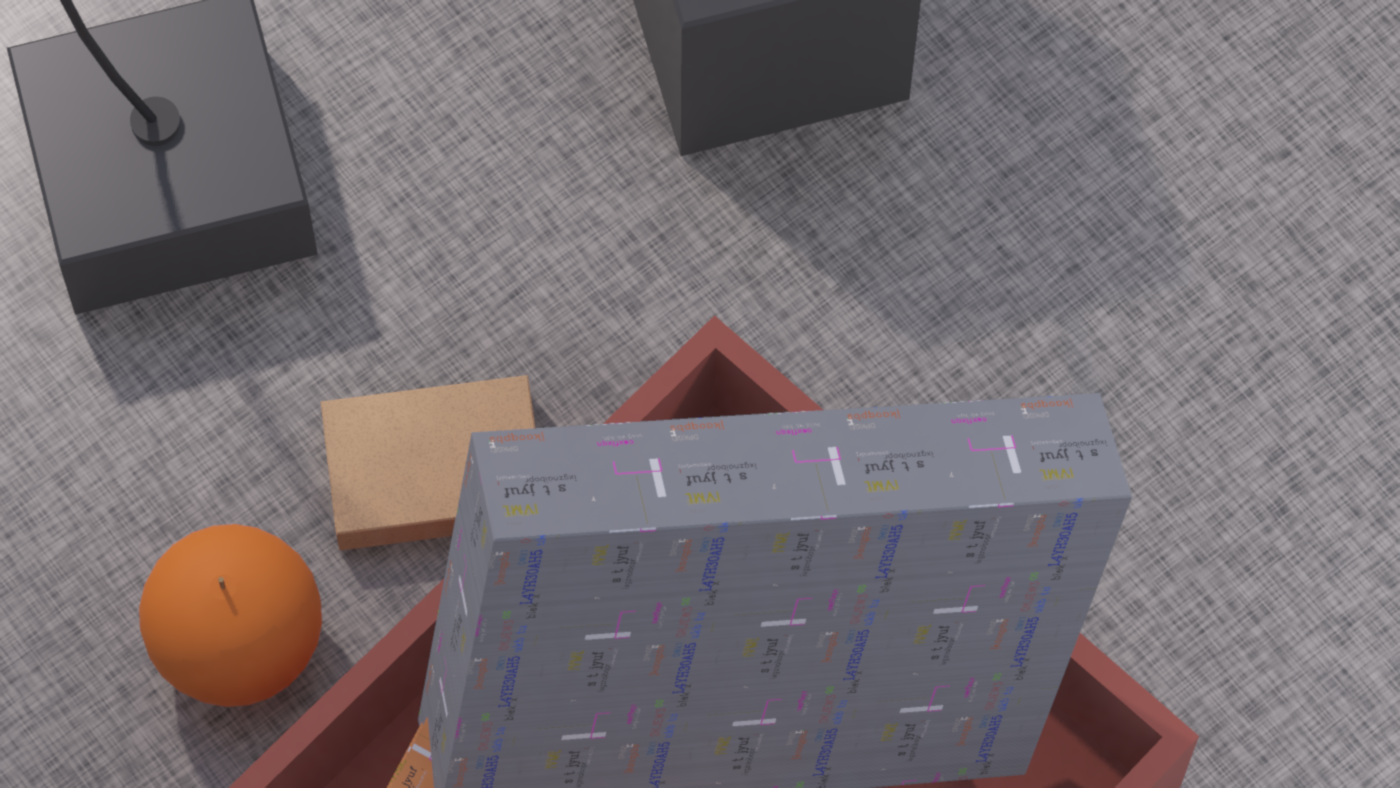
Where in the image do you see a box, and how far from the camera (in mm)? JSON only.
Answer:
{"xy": [411, 456], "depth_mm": 2083}

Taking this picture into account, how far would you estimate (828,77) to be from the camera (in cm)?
213.1

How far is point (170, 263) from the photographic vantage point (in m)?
2.109

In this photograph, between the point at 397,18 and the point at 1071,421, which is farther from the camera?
the point at 397,18

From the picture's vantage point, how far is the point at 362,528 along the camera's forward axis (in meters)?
2.069

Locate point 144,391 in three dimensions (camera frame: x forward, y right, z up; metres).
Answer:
(2.120, -0.268, 0.001)

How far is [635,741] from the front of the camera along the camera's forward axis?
190.5 cm

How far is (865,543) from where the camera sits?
5.959ft

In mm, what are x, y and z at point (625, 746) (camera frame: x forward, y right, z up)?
(1907, -32, -153)

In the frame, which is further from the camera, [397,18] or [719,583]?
[397,18]

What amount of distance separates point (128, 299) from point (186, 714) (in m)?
0.213

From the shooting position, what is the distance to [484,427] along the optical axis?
208.9cm

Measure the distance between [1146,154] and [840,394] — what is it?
7.87 inches

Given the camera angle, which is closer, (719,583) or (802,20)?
(719,583)

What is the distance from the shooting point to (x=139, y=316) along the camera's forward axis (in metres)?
2.135

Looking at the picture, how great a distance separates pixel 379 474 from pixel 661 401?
144 mm

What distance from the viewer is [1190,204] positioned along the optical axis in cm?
216.1

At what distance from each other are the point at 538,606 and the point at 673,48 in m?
0.381
